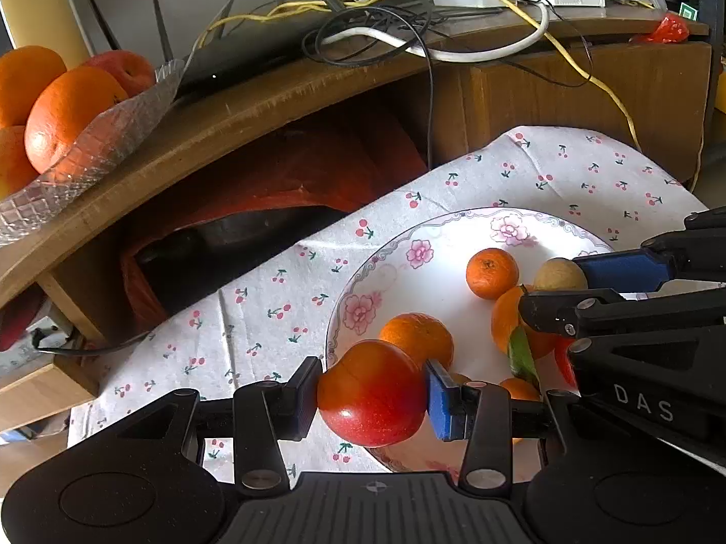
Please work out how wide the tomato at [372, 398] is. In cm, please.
3.8 cm
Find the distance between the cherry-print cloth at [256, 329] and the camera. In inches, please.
10.7 in
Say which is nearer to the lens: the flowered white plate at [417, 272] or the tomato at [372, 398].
the tomato
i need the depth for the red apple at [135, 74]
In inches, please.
9.4 in
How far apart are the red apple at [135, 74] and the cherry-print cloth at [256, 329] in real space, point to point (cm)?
24.0 cm
